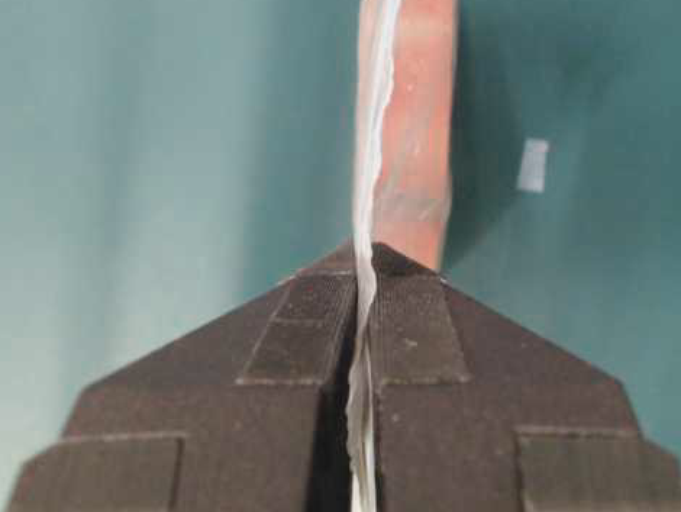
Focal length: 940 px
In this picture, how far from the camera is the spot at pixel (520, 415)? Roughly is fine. 3 inches
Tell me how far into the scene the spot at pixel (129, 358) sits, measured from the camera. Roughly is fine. 14 inches
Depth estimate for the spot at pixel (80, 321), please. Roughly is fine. 14 inches
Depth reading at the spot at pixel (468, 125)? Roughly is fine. 13 inches
